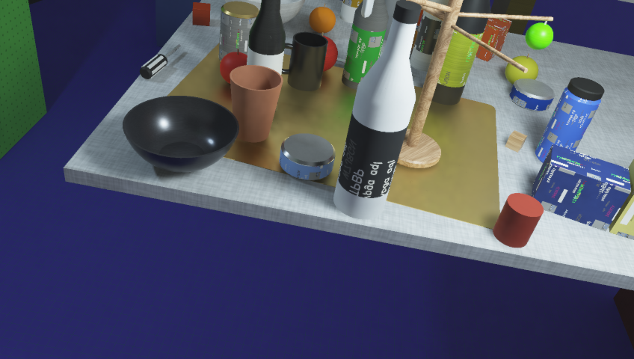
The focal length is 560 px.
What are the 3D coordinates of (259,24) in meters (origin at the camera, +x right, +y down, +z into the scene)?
(-0.092, -0.247, 0.892)

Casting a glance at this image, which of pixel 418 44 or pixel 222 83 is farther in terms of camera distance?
pixel 418 44

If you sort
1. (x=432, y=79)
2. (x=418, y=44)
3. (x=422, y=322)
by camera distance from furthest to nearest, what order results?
(x=422, y=322)
(x=418, y=44)
(x=432, y=79)

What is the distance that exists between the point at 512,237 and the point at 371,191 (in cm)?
21.4

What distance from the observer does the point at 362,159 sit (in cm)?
74.2

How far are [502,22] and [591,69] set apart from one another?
26.4cm

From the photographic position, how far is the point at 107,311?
1.672 meters

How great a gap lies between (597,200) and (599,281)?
12.2 cm

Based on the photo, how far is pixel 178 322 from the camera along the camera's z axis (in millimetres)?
1679

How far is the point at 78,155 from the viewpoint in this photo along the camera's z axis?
82.0 centimetres

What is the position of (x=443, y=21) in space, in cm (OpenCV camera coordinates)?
(18.5, -23.1, 81.8)

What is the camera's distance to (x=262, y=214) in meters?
0.806

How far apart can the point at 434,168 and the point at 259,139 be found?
0.961 feet

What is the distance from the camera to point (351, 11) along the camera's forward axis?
1.363m

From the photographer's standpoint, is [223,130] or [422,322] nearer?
[223,130]

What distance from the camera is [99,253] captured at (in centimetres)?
184.6

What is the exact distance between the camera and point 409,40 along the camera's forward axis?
0.662 metres

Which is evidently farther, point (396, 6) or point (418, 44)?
point (418, 44)

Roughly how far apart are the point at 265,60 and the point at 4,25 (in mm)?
1536

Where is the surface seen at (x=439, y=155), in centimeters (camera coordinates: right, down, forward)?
(20.7, -4.1, 94.3)

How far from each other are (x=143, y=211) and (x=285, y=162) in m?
1.329

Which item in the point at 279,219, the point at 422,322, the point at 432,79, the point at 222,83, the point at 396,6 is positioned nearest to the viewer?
the point at 396,6

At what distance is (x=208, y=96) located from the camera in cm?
100.3
